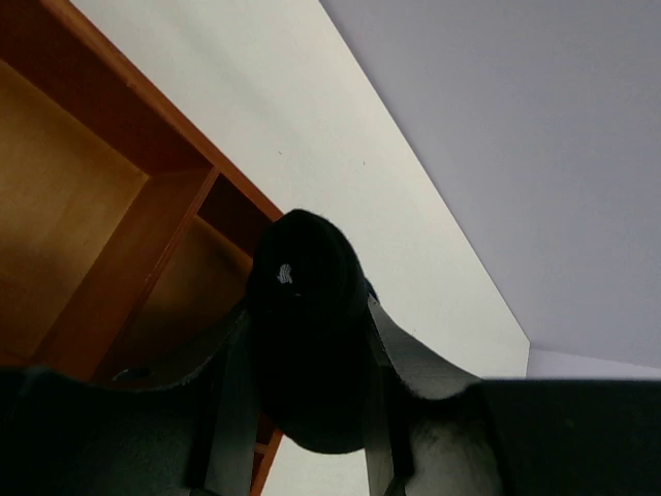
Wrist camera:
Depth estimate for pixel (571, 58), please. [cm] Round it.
24cm
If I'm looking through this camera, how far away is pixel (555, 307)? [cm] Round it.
60cm
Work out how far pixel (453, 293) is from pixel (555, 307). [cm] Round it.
24cm
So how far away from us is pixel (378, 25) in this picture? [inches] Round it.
10in
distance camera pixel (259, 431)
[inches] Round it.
7in
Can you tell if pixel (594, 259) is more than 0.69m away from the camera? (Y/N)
N
